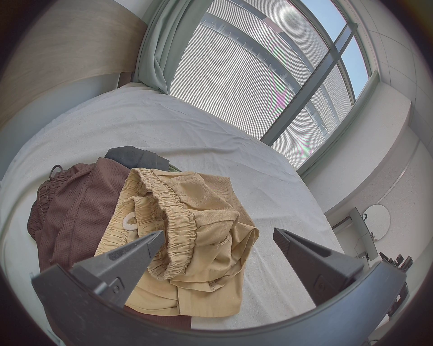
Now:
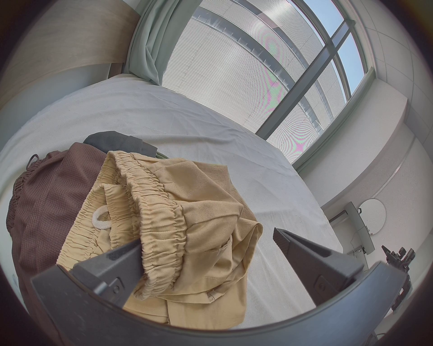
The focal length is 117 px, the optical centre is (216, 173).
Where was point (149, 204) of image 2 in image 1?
[172, 212]
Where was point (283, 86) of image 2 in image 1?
[288, 90]
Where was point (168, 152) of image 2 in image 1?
[178, 164]
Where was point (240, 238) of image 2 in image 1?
[239, 240]
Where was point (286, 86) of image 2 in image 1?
[291, 90]
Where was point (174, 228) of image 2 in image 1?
[188, 228]
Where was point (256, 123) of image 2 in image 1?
[262, 127]
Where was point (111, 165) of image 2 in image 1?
[133, 179]
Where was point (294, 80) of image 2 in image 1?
[300, 84]
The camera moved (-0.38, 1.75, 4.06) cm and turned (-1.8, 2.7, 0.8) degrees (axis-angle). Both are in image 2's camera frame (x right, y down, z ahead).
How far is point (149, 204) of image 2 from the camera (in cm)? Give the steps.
Match in image 1: (172, 212)
Lens distortion: too large to triangulate
Estimated depth ≈ 7.2 cm
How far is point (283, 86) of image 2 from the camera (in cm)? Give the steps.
Match in image 1: (288, 90)
Lens distortion: too large to triangulate
Estimated depth ≈ 101.8 cm
